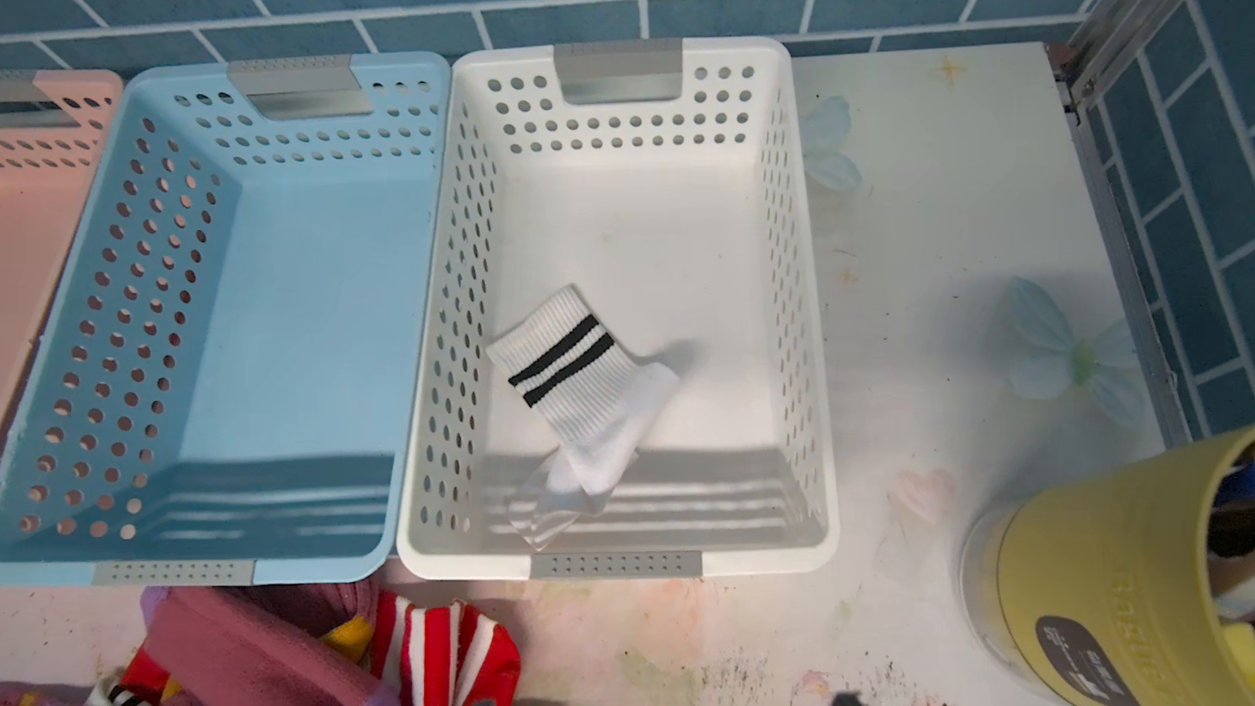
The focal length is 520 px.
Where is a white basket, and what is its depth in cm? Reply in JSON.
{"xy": [630, 202], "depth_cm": 39.1}
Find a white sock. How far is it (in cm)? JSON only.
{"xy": [600, 397], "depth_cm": 32.9}
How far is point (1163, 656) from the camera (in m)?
0.179
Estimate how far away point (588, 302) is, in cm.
37.1
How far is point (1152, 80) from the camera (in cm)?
39.7
